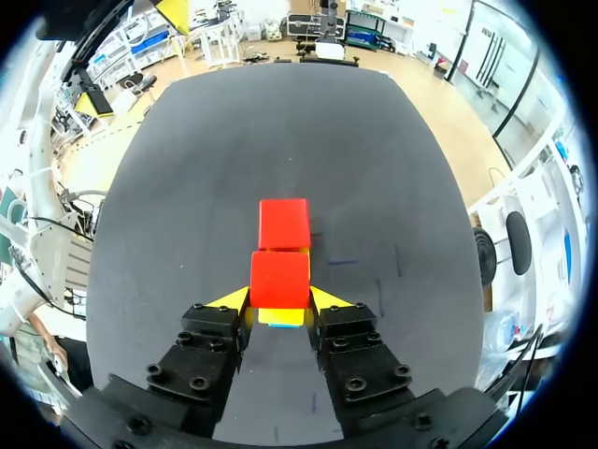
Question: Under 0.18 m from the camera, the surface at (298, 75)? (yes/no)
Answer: no

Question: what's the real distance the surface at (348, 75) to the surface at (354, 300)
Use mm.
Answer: 508 mm

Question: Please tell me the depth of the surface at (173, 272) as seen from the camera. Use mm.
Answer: 216 mm

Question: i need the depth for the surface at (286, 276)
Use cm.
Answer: 10 cm

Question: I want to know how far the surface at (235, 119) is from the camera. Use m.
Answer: 0.32 m

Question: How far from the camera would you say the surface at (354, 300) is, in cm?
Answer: 20 cm

